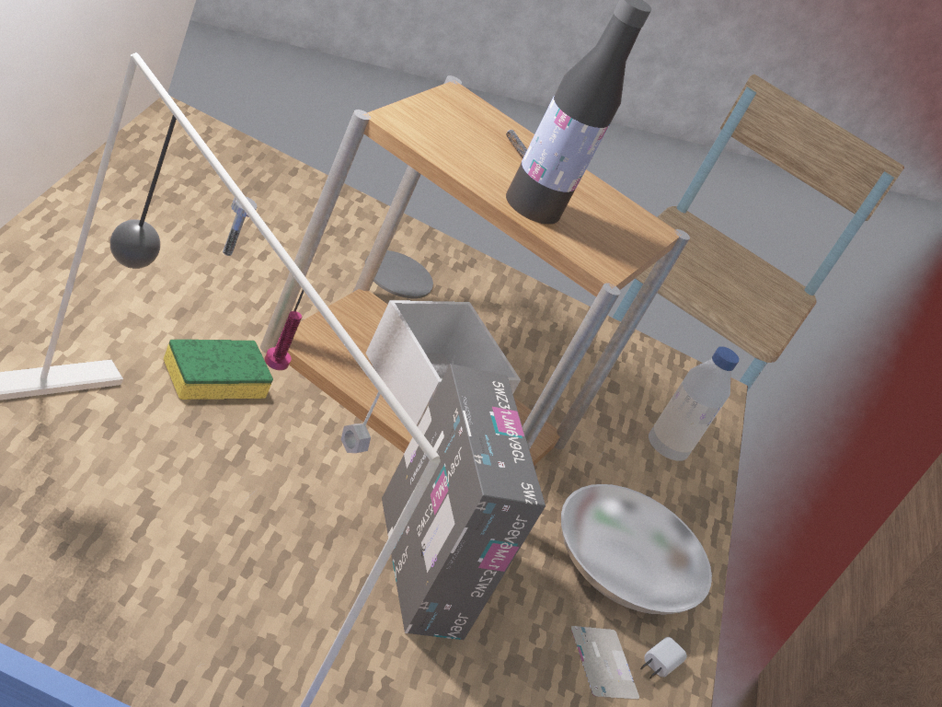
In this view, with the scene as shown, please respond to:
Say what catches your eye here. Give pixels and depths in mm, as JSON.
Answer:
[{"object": "bolt", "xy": [280, 353], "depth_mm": 1009}]

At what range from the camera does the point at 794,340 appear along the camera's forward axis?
4.146m

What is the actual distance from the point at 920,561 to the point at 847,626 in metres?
0.244

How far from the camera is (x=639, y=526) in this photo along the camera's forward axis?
153.4 cm

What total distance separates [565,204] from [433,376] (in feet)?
0.817

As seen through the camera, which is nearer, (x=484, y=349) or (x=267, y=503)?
(x=267, y=503)

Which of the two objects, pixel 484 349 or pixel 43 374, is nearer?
pixel 43 374

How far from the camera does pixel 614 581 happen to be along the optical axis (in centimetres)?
146.0

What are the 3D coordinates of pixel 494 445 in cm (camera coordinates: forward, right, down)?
(124.1, 2.2, 8.4)

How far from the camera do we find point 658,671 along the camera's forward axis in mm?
1370

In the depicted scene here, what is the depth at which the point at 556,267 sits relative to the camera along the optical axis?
131.2cm

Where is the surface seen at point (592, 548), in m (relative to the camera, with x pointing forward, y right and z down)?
(1.488, 0.134, 0.215)

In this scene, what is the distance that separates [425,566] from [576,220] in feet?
1.247

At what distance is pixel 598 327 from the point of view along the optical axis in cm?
130.8

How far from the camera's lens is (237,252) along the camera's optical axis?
1656 millimetres

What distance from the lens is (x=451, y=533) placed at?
4.035ft

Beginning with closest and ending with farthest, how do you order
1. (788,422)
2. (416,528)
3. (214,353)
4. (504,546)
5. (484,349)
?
(504,546), (416,528), (214,353), (484,349), (788,422)

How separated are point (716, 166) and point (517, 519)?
12.855ft
